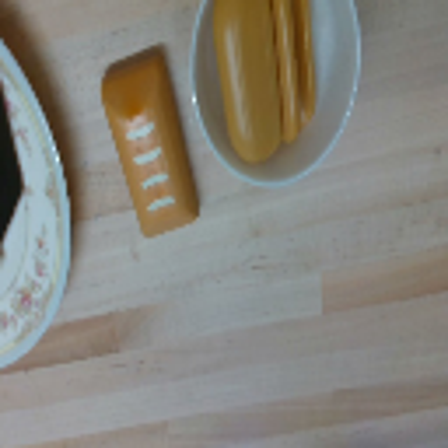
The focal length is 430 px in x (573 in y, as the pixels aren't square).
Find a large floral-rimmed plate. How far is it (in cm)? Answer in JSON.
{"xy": [26, 229], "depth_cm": 34.6}
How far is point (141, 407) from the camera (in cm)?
42.5
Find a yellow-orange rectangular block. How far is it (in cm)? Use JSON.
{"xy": [148, 141], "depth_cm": 31.5}
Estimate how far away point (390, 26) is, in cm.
31.2
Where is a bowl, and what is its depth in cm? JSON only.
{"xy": [337, 106], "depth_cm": 30.6}
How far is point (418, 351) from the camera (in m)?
0.408
